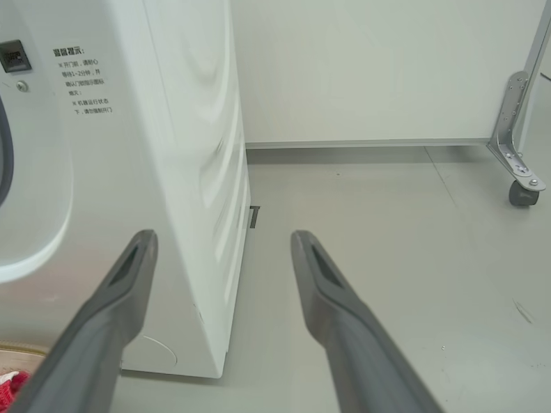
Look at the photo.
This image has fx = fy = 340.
**Question:** How much further from the camera does the point at column 249, row 156 appear to be than the point at column 361, row 398? Tell me briefly.
**Answer:** Close to 0.983 meters.

**Question:** Do you think the castor near column 520, row 188 or the point at column 17, row 60 is closer to the camera? Tell me briefly.
**Answer:** Pretty sure it's the point at column 17, row 60.

**Question:** depth from camera for the point at column 430, row 29
Tell me briefly.
**Answer:** Depth: 0.774 meters.

**Question:** What's the 3D distance the point at column 337, row 306 to the castor near column 520, row 188? Tell me briefly.
**Answer:** roughly 0.861 meters

**Question:** How distant is the point at column 204, row 97 from the point at column 430, row 29? Tell me briefly.
**Answer:** It's about 0.576 meters.

**Question:** What's the camera depth reading for the point at column 104, row 155? Tell me briefly.
**Answer:** Maybe 0.247 meters.

